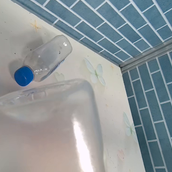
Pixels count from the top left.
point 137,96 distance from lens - 767 mm
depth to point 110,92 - 605 mm
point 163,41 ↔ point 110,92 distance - 305 mm
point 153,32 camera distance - 642 mm
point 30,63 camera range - 285 mm
